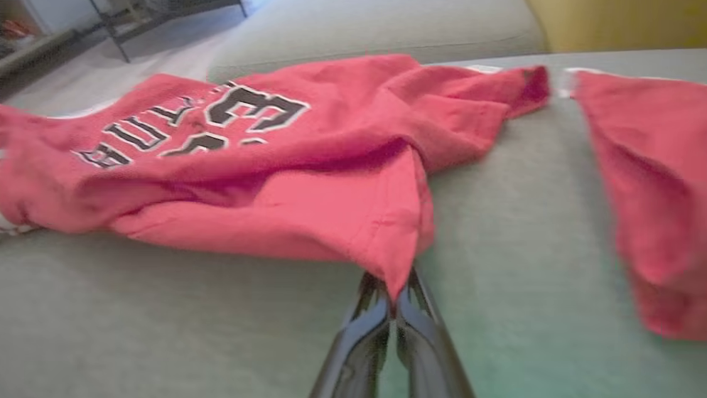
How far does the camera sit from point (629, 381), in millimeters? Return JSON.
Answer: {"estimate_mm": 107}
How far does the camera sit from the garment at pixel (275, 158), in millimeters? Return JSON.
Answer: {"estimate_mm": 170}
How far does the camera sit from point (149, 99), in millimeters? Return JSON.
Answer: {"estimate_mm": 307}
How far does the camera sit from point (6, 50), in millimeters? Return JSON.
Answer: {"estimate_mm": 1980}
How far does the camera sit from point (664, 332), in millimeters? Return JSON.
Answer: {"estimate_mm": 110}
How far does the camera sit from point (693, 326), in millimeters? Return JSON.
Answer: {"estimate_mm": 105}
